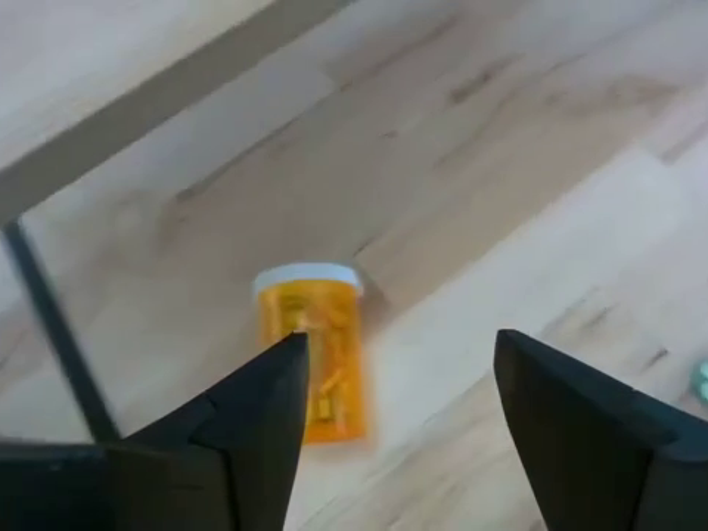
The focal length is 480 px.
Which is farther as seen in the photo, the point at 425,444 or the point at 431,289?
the point at 431,289

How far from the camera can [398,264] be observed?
0.232m

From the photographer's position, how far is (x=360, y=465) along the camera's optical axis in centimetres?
19.9

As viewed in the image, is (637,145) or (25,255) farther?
(25,255)

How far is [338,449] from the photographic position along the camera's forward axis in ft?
0.666

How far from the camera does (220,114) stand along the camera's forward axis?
285mm

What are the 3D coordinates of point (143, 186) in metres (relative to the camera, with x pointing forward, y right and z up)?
(0.272, -0.119, 0.045)

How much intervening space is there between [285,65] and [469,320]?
19.2 centimetres

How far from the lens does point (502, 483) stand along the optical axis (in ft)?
0.620

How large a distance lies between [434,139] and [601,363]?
138 millimetres

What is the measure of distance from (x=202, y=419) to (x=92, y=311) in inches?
8.41

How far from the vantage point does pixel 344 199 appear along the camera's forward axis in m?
0.250

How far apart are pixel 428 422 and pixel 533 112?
17.1 cm

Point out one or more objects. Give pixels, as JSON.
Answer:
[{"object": "orange white-capped bottle", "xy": [311, 351]}]

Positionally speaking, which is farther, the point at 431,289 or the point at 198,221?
the point at 198,221

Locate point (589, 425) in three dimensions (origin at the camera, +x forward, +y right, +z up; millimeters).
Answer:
(69, 34, -23)

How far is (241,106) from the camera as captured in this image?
28.5 centimetres

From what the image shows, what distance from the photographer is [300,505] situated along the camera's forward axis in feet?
0.644
